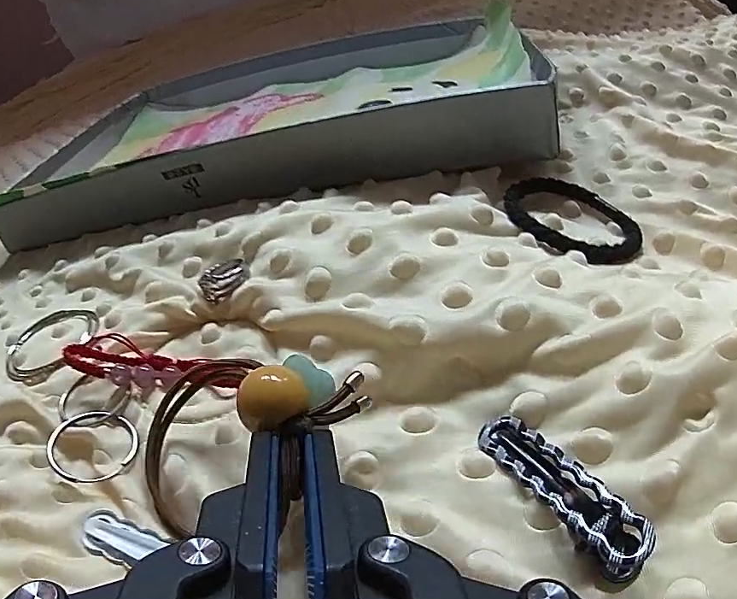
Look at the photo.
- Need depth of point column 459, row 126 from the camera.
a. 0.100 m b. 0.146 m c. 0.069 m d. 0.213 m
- d
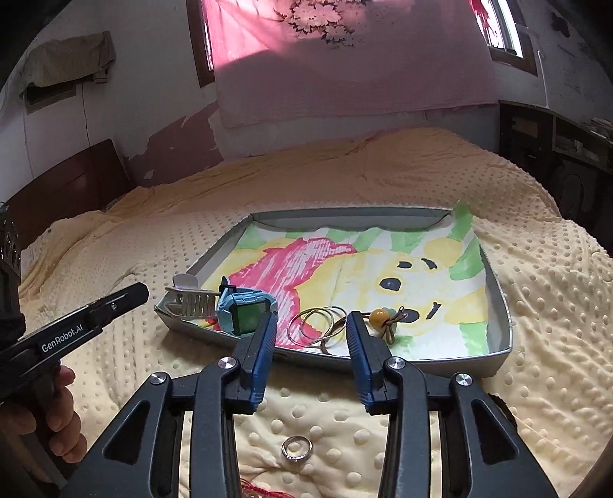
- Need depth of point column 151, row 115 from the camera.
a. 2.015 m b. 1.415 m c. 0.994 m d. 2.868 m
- c
